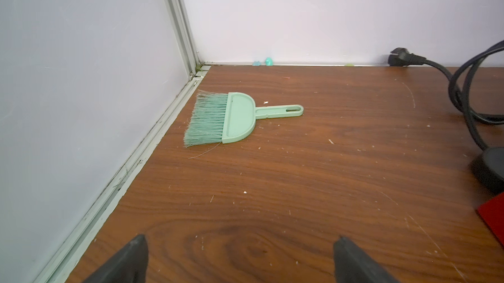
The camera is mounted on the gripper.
Are the gripper fingertips closer than 10 centimetres to the green brush at (231,117)? (yes/no)
No.
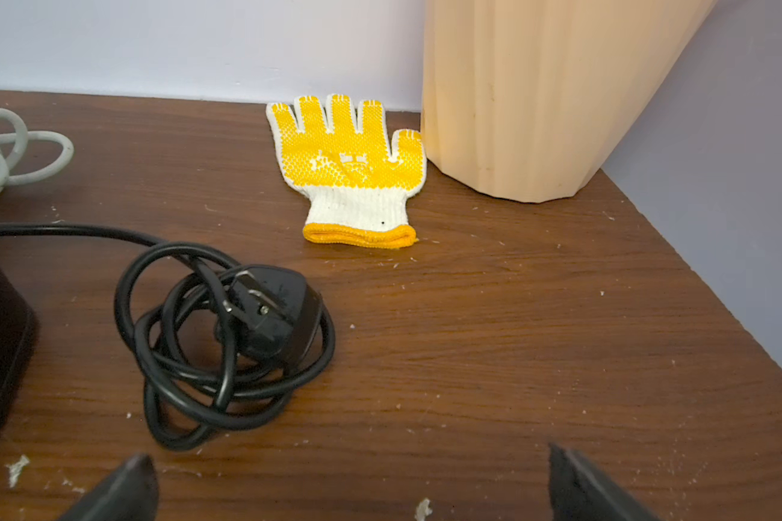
Are the gripper fingertips closer than 19 centimetres to the yellow glove? (yes/no)
No.
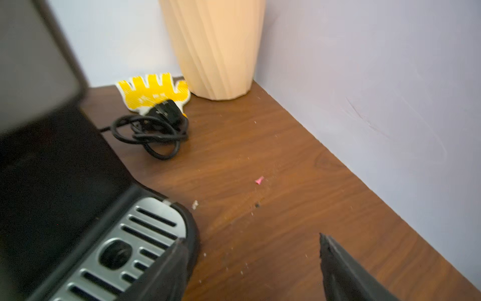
Are the gripper fingertips closer than 9 centimetres to the black coffee machine at (52,182)? (yes/no)
No.
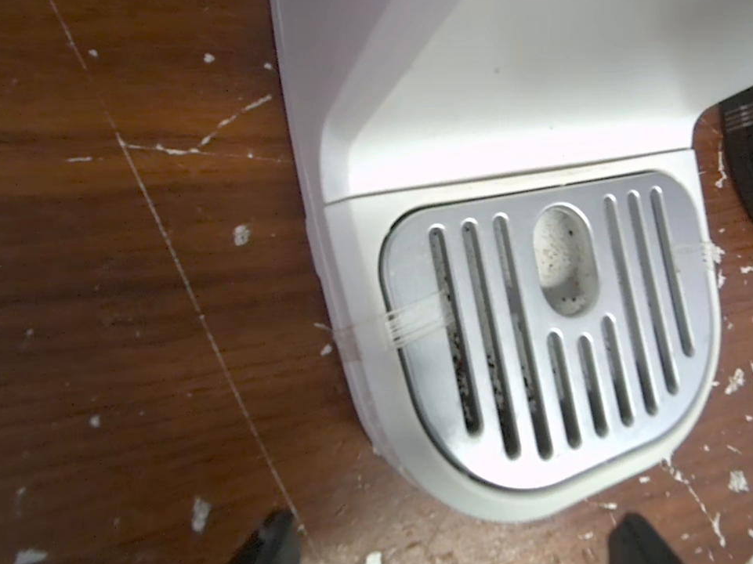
Are the gripper fingertips closer than 10 centimetres to the drip tray at (543,333)? (yes/no)
Yes.
